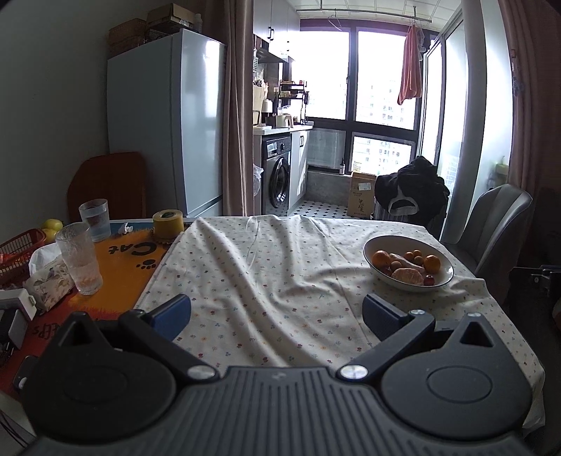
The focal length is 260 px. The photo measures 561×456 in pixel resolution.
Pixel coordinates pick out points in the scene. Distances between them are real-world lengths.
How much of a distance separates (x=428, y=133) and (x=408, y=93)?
538 mm

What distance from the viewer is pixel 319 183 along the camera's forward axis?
3.05 m

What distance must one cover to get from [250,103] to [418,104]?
6.832 feet

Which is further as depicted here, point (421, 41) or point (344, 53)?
point (344, 53)

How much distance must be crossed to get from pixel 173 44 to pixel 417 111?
2.57 metres

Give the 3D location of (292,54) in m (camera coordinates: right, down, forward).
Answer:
(0.158, -1.896, 2.280)

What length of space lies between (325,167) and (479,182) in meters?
2.07

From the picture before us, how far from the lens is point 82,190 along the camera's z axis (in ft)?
3.24

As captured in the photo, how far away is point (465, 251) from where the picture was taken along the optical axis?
1.20 meters

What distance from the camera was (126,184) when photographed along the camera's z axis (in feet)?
3.37

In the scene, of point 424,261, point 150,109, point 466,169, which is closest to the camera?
point 424,261

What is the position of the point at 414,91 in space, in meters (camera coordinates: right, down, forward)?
(1.148, -1.195, 1.729)

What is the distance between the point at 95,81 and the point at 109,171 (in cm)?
52.0

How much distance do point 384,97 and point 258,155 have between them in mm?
1773

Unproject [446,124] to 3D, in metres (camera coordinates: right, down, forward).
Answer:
(1.330, -0.861, 1.601)

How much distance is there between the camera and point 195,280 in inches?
18.41

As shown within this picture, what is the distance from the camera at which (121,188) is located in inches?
40.26

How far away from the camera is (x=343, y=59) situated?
96.39 inches

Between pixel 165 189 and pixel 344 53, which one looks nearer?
pixel 165 189

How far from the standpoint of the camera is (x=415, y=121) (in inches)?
95.88

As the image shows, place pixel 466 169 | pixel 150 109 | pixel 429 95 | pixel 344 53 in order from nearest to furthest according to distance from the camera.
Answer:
pixel 150 109
pixel 466 169
pixel 429 95
pixel 344 53

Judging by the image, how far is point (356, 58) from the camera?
2363 millimetres

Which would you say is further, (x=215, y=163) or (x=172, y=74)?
(x=215, y=163)
